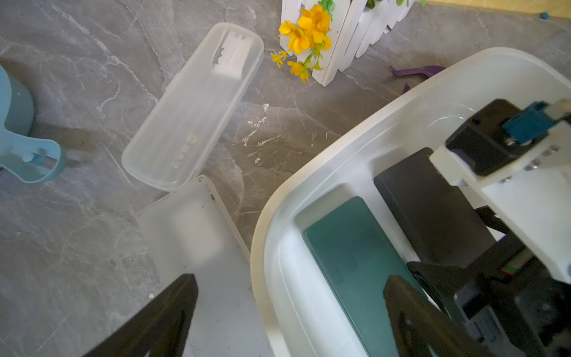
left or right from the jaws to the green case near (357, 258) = right
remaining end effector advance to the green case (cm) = 7
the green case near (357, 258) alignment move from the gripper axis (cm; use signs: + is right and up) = [7, -6]
